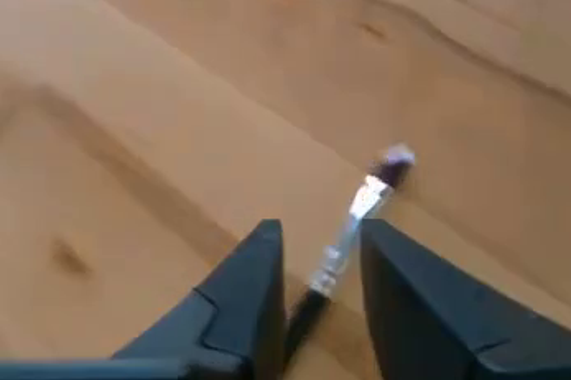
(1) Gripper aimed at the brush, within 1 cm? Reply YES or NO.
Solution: NO
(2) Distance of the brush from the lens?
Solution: about 17.8 cm
